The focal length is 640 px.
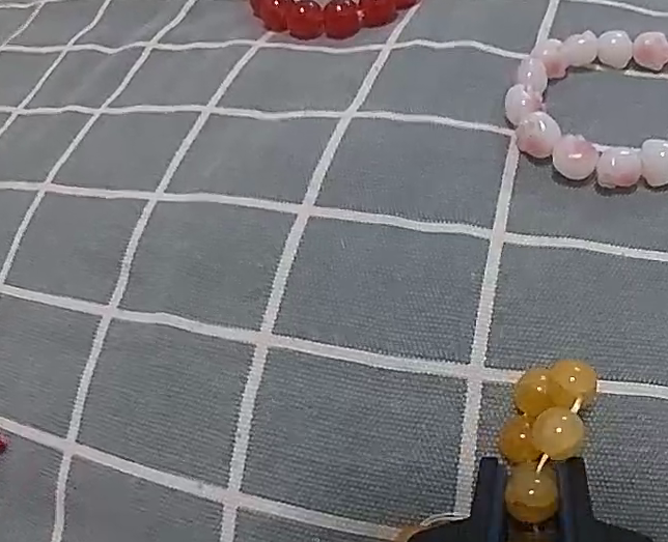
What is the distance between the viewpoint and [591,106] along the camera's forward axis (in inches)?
6.83

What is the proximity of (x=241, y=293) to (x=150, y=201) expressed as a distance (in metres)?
0.049

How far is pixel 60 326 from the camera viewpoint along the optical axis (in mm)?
170

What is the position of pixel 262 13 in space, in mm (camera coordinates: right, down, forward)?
(-32, -96, 231)

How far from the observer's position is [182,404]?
0.485 ft

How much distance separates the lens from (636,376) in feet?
0.415

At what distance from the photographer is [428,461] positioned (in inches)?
5.05

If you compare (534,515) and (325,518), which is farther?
(325,518)

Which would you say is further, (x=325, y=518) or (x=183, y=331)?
(x=183, y=331)

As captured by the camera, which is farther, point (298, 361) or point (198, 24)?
point (198, 24)

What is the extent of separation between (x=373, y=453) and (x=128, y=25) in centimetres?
21.3

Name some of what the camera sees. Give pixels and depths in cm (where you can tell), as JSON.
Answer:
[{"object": "pink bead bracelet", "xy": [636, 110]}, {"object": "grey checked bedspread", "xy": [314, 291], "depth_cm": 15.5}, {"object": "yellow bead bracelet", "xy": [548, 426]}]

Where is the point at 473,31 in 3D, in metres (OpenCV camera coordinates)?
(0.043, -0.082, 0.203)

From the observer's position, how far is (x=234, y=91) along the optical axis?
0.208 m

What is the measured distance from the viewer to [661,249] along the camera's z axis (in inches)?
5.59

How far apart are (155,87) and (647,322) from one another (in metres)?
0.182

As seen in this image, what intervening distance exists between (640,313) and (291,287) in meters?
0.083

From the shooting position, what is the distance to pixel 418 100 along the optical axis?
18.6 cm
